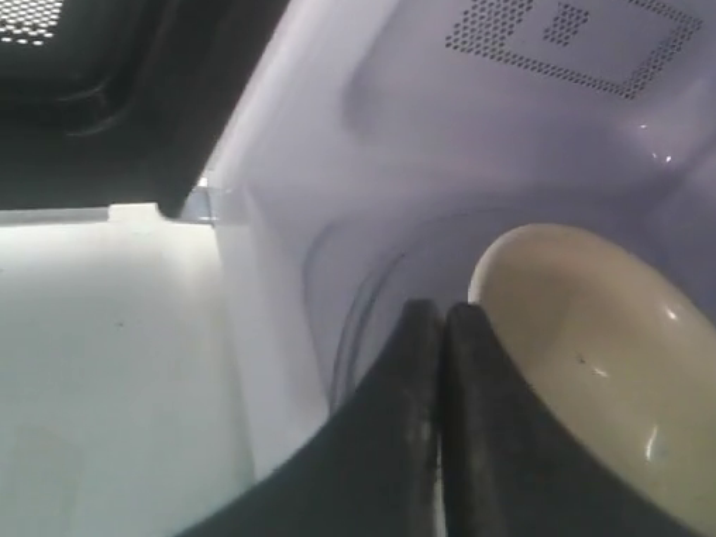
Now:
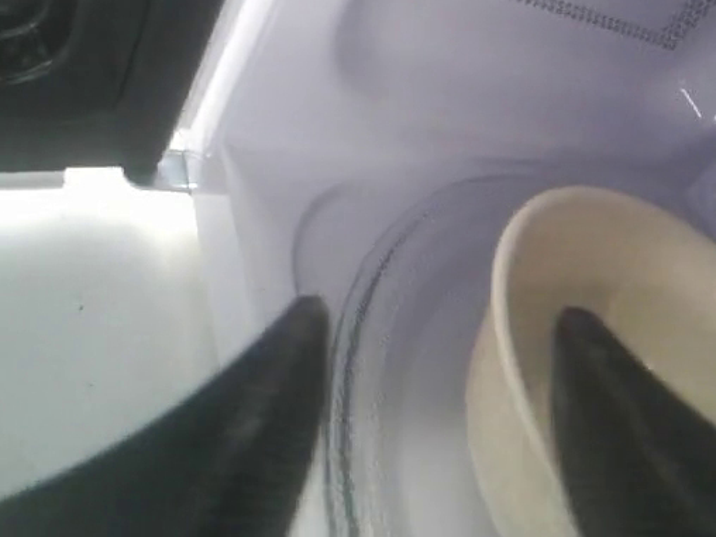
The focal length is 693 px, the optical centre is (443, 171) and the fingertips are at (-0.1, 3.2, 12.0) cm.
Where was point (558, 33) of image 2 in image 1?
[534, 86]
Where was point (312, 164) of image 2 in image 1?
[319, 199]
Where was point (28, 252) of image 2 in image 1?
[77, 277]
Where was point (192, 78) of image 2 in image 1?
[223, 129]
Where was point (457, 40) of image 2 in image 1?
[446, 94]
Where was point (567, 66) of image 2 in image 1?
[541, 114]
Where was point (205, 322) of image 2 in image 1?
[225, 334]
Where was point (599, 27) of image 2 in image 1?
[568, 81]
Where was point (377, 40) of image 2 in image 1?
[379, 96]
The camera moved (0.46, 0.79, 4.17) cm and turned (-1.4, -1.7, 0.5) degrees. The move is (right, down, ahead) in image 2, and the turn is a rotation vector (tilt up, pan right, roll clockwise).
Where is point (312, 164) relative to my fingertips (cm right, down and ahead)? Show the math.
Match in image 1: (319, 199)
Lens distortion: small
Corrected for the turn = (319, 199) rotated by (1.4, 1.7, -0.5) degrees = (340, 183)
Disparity in x = 340 − 312 = 28 px
Pixels from centre = 340 − 443 = -103 px
Depth = (focal length × move right − pixels from centre × move ahead) ÷ disparity = (693 × 0.46 − (-103) × 4.17) ÷ 28 = (318.78 − (-429.51)) ÷ 28 = 748.29 ÷ 28 = 26.7 cm
Right of the camera = (x − centre x) × depth ÷ focal length = (312 − 443) × 26.7 ÷ 693 = -5.0 cm
Down from the camera = (y − centre y) × depth ÷ focal length = (164 − 171) × 26.7 ÷ 693 = -0.3 cm
From the fingertips = (right, down, depth) − fingertips = (-5.0, -0.3, 26.7) − (-0.1, 3.2, 12.0) = (-4.9, -3.5, 14.7) cm
Between the fingers? no
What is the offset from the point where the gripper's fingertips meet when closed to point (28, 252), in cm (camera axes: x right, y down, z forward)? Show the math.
Match in image 1: (77, 277)
Lens distortion: small
Corrected for the turn = (77, 277) rotated by (1.4, 1.7, -0.5) degrees = (105, 261)
Disparity in x = 105 − 28 = 77 px
Pixels from centre = 105 − 443 = -338 px
Depth = (focal length × move right − pixels from centre × move ahead) ÷ disparity = (693 × 0.46 − (-338) × 4.17) ÷ 77 = (318.78 − (-1409.46)) ÷ 77 = 1728.24 ÷ 77 = 22.4 cm
Right of the camera ≈ -13.2 cm
Down from the camera ≈ 2.6 cm
From the fingertips = (right, down, depth) − fingertips = (-13.2, 2.6, 22.4) − (-0.1, 3.2, 12.0) = (-13.1, -0.6, 10.4) cm
Between the fingers? no
